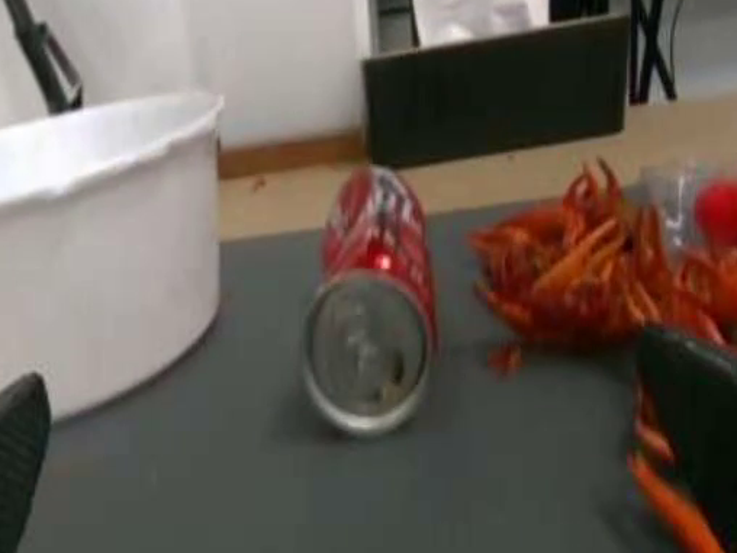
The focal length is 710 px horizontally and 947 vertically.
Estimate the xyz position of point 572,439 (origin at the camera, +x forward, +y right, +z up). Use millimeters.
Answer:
(275, 76, -46)

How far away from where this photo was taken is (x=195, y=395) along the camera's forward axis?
0.34 m

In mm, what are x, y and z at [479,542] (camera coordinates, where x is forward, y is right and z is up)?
(232, 35, -64)

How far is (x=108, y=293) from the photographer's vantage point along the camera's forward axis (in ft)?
1.06

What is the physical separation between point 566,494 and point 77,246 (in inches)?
8.45

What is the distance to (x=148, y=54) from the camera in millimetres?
754

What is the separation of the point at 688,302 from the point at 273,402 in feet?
0.57

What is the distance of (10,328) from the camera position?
0.993 feet

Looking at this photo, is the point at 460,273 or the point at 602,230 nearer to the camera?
the point at 602,230

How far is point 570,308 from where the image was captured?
323 mm

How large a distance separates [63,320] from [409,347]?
0.16 meters

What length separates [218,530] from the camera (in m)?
0.25

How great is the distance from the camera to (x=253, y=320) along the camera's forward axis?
408mm

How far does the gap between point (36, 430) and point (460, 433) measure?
20.3cm

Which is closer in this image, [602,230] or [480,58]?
[602,230]

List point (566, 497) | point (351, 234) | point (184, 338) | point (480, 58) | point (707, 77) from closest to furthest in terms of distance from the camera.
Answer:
point (566, 497) < point (351, 234) < point (184, 338) < point (480, 58) < point (707, 77)

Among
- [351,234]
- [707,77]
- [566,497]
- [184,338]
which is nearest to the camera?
[566,497]

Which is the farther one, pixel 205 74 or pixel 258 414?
pixel 205 74

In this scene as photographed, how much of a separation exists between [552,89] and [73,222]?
0.47m

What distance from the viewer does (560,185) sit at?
56.4cm

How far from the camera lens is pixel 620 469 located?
0.844 ft

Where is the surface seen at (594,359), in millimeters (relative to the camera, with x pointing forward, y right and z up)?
(325, 98, -28)

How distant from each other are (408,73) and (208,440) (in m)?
0.40
